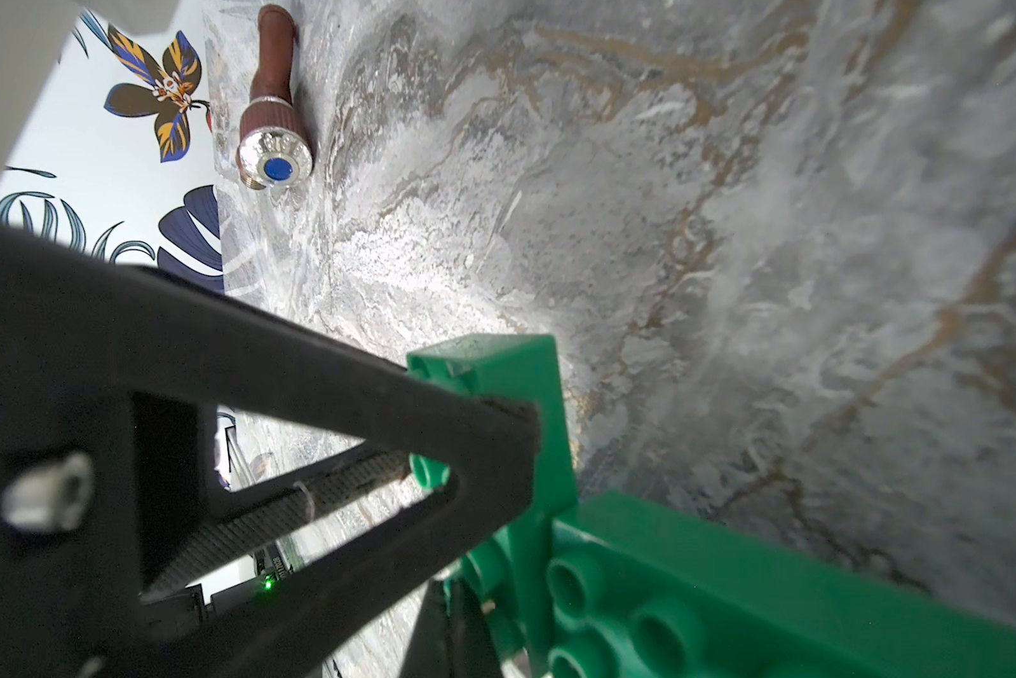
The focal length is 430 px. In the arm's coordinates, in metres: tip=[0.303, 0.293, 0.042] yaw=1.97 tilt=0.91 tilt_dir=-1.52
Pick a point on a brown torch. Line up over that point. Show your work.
Brown torch: at (272, 120)
Where the gripper would land: (565, 540)
Offset right in the image ≈ -0.177 m
Offset up in the image ≈ 0.139 m
Image right, in the arm's axes = (cos(yaw), sin(yaw)) = (cos(1.97), sin(1.97)) = (-0.389, 0.921)
Image up, in the arm's axes = (-sin(yaw), cos(yaw)) = (-0.921, -0.389)
Move = offset right · image right + offset up · image up = -0.177 · (-0.389, 0.921) + 0.139 · (-0.921, -0.389) = (-0.059, -0.217) m
Goal = tip + move = (0.303, 0.293) + (-0.059, -0.217) = (0.244, 0.076) m
Length of the move = √((-0.059)² + (-0.217)²) = 0.225 m
Already lined up (within 0.02 m)? 0.225 ≥ 0.02, so no
